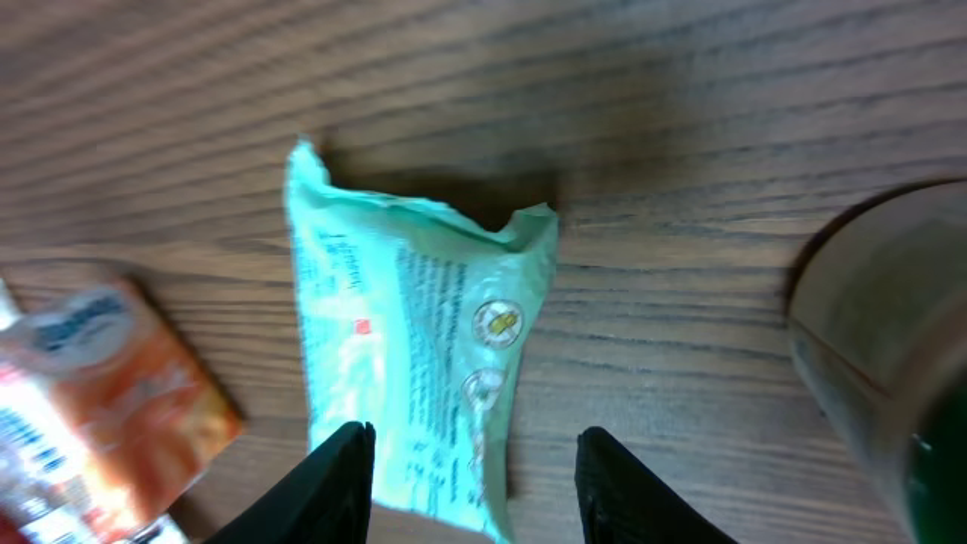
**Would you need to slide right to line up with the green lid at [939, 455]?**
Yes.

